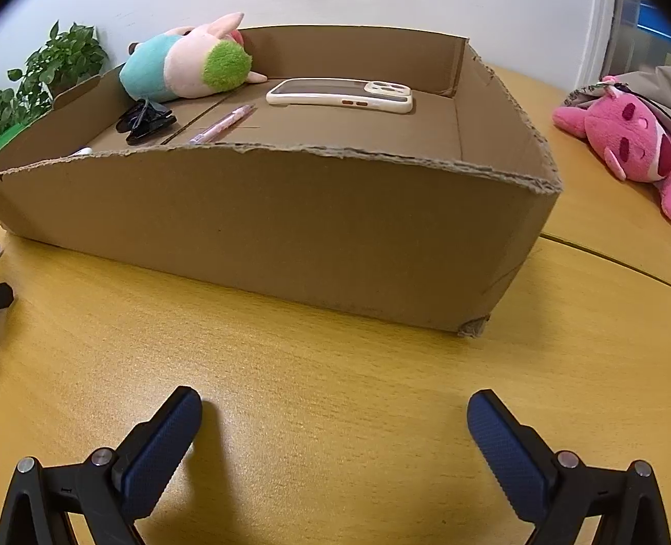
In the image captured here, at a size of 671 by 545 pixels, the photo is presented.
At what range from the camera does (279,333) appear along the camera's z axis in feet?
0.41

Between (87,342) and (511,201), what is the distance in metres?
0.18

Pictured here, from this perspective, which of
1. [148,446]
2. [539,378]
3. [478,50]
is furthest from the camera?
[478,50]

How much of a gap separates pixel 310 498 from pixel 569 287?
16.5 centimetres

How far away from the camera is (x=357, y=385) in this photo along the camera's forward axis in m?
0.11

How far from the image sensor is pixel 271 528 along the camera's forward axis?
75mm

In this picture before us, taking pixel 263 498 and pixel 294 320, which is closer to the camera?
pixel 263 498

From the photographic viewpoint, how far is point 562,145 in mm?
286

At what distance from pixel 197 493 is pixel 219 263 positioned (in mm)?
90

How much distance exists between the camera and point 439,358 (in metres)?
0.12

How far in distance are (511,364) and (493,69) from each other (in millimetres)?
807

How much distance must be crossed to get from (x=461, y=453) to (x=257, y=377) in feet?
0.26

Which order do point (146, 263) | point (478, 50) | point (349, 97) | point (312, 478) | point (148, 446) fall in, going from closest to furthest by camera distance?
1. point (148, 446)
2. point (312, 478)
3. point (146, 263)
4. point (349, 97)
5. point (478, 50)

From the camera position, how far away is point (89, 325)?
12.4cm

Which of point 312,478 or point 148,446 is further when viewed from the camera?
point 312,478

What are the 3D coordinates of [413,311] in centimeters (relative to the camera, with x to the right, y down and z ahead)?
(3.0, 1.5, 11.7)

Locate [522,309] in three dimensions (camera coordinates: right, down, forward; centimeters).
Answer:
(9.0, 1.6, 13.1)

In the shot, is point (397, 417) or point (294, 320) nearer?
point (397, 417)

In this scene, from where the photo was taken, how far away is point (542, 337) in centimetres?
12.1

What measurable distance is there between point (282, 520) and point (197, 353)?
7.3 centimetres

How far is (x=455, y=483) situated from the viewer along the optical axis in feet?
0.28

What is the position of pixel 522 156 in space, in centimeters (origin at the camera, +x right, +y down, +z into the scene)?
(6.9, -4.4, 9.6)

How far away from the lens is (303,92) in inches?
10.90
